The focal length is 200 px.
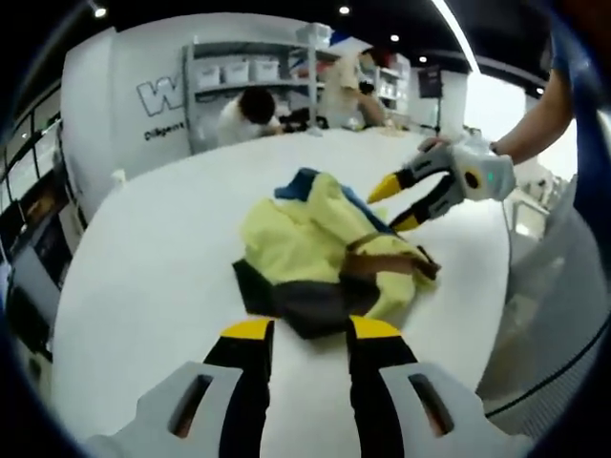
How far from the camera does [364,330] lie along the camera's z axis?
0.301ft

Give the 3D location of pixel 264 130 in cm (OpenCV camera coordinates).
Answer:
(-31.9, -70.0, 127.6)

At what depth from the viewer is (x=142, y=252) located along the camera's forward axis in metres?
0.255

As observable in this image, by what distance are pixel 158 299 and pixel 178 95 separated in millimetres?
2736

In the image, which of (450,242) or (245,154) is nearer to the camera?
(450,242)

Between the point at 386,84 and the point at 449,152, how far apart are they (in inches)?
170.80

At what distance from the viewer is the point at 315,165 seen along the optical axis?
1.924ft

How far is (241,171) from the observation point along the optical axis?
565mm

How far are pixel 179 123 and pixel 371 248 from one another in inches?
108.99

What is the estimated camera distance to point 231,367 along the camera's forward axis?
0.195ft

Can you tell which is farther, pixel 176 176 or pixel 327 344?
pixel 176 176

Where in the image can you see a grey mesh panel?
(544,315)

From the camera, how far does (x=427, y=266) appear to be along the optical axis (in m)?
0.192

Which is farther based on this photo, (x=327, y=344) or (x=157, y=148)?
(x=157, y=148)

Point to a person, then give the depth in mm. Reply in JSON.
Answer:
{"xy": [250, 110], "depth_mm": 1075}

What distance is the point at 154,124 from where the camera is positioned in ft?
5.454

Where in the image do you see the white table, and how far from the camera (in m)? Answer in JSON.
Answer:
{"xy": [143, 248], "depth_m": 0.263}

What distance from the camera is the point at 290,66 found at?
93.06 inches

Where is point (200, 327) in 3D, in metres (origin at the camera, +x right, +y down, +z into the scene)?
(-0.111, 0.099, 0.166)

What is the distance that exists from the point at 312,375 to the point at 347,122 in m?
1.573
